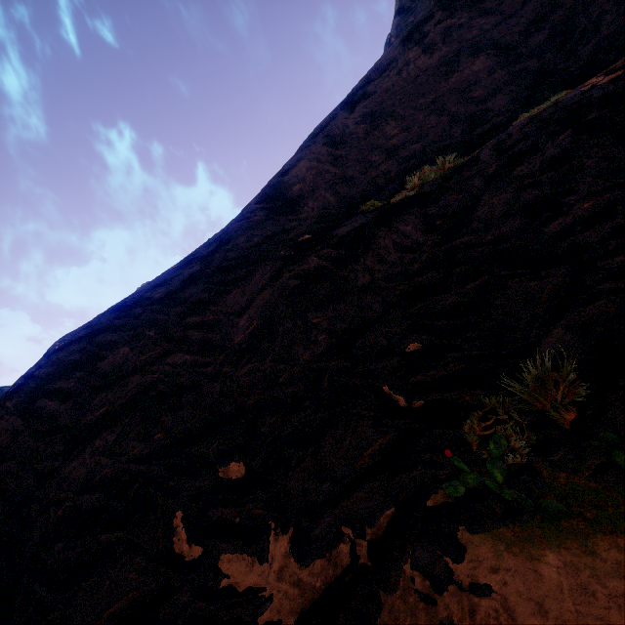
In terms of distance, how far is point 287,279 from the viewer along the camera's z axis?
6.40 meters

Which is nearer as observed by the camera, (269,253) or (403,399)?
(403,399)

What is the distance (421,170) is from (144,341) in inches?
336

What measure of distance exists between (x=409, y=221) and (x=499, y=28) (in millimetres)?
8633

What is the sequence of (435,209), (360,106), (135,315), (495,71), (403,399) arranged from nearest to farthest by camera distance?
(403,399), (435,209), (135,315), (495,71), (360,106)

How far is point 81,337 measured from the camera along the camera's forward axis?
764 centimetres

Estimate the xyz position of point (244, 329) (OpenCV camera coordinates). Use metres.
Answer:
(-1.34, 0.34, 6.19)

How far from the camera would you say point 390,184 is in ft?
30.1

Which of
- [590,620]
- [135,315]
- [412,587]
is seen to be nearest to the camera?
[590,620]

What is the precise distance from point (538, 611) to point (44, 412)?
766cm

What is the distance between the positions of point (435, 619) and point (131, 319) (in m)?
7.78

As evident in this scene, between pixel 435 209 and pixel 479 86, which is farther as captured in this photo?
pixel 479 86

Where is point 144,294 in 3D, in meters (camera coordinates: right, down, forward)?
(-4.68, -0.50, 8.69)

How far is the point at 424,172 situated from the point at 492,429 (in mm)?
7779

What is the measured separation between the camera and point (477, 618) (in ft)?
6.74

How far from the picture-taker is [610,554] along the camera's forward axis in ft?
6.70

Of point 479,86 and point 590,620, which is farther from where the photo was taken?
point 479,86

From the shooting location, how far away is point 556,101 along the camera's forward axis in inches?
260

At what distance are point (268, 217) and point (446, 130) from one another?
5.90 meters

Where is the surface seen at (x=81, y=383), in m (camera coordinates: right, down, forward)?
(-4.63, 1.42, 6.26)

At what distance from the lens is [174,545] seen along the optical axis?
349 centimetres

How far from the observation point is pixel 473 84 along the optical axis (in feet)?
30.9

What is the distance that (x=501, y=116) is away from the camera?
8.53m
